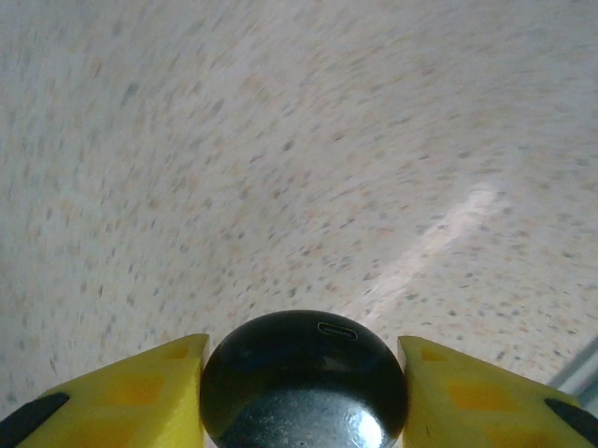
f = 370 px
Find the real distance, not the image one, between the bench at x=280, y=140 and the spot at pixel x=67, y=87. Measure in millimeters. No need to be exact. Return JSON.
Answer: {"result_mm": 97}
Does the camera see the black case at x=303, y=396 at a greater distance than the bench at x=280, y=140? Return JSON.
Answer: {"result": false}
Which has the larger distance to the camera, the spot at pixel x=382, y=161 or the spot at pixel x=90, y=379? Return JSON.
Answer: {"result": "spot at pixel x=382, y=161"}
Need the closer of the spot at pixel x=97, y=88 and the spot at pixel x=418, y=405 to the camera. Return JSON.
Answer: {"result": "spot at pixel x=418, y=405"}
